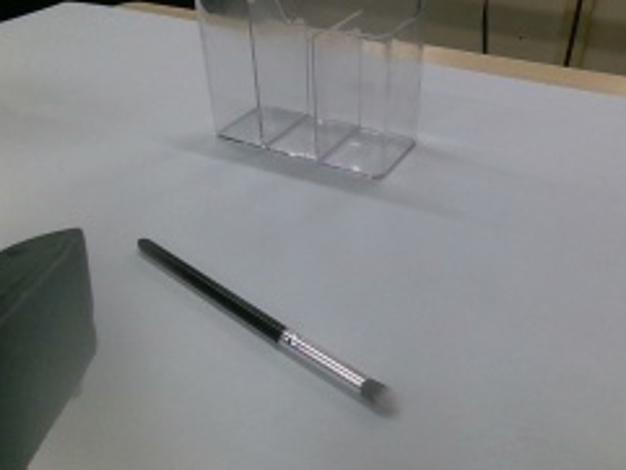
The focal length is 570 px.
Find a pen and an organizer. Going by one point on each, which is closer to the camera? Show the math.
Pen: pixel (370, 390), depth ~ 20.5 cm
Organizer: pixel (307, 32), depth ~ 30.3 cm
Compare the depths: 20.5 < 30.3
Answer: pen
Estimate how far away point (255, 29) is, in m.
0.321
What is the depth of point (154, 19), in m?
0.630
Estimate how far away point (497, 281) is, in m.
0.255
